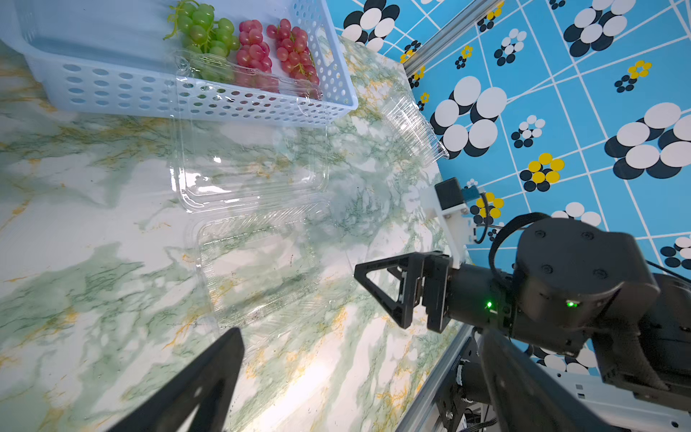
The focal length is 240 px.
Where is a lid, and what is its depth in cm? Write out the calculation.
Pixel: (248, 162)
Opposite edges: (172, 132), (324, 125)
Span in the image = √((324 − 172)² + (132 − 125)²) = 152 px
Real span ≈ 22.3 cm
Distance from the camera = focal length × real span ÷ span in the image = 240 × 22.3 ÷ 152 = 35.2 cm
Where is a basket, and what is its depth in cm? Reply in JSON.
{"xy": [97, 51], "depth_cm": 24.8}
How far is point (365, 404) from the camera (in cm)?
35.3
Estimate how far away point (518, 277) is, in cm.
18.1
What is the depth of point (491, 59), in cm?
67.7
